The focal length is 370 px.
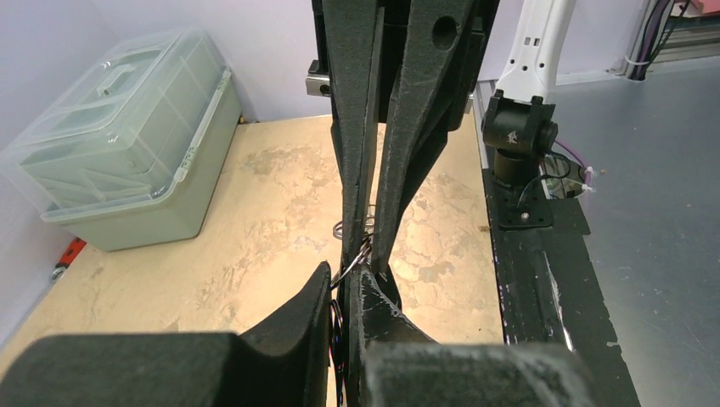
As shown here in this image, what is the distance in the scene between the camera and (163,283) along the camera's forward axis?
0.56 metres

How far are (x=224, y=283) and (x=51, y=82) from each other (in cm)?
50.2

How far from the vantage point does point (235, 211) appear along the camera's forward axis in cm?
64.2

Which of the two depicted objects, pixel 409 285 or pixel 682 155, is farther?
pixel 682 155

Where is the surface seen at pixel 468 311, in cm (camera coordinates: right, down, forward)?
(12.4, 12.7, 44.1)

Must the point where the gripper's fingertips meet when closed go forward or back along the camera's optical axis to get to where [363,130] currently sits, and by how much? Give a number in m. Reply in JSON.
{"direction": "back", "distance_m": 0.030}

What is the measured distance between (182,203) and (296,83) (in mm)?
392

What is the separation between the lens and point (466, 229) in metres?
0.52

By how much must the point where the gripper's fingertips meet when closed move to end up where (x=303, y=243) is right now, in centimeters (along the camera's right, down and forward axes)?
(-8.8, 3.3, 41.4)

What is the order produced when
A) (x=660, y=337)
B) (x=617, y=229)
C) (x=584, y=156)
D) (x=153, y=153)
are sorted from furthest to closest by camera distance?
(x=584, y=156) > (x=153, y=153) > (x=617, y=229) > (x=660, y=337)

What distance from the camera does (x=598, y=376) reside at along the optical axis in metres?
0.36

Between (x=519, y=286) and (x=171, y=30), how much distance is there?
2.637ft

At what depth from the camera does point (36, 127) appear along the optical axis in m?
0.53

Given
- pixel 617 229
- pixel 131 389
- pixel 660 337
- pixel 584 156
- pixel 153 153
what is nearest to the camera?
pixel 131 389

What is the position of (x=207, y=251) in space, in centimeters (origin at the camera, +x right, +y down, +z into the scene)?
(-25.6, 7.2, 58.8)

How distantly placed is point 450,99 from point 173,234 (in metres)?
0.57

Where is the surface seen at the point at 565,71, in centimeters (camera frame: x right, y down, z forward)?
(39.8, -26.9, 71.9)

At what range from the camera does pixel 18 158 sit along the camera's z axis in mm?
493

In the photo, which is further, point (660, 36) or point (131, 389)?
point (660, 36)

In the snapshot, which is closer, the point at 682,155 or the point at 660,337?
the point at 660,337

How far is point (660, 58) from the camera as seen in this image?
2.239 feet

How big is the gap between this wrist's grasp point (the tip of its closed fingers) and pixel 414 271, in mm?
357

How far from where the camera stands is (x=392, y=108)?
0.383ft

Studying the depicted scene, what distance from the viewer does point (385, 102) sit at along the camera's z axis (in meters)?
0.12

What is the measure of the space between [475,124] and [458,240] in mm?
274

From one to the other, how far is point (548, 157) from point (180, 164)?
58.0 cm

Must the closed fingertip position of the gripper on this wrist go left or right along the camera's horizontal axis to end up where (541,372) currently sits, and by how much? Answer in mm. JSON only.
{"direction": "right", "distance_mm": 23}
